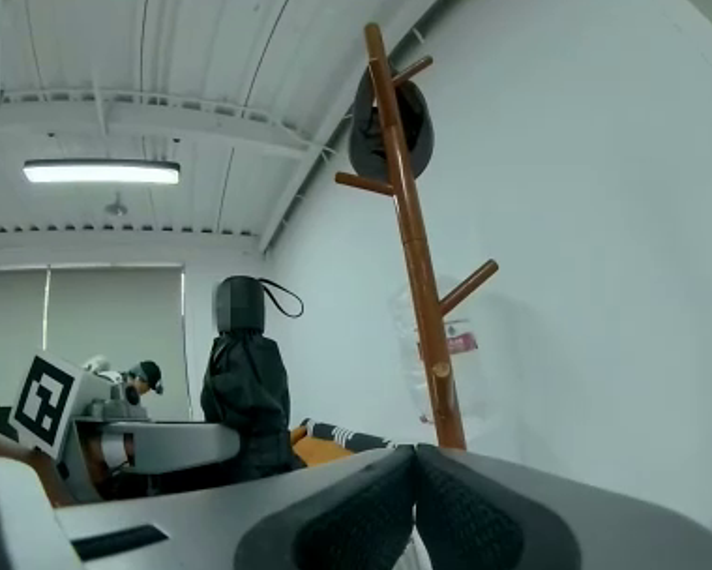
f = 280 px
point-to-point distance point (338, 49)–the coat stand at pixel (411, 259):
186.4 cm
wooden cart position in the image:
not in frame
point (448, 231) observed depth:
110.0 cm
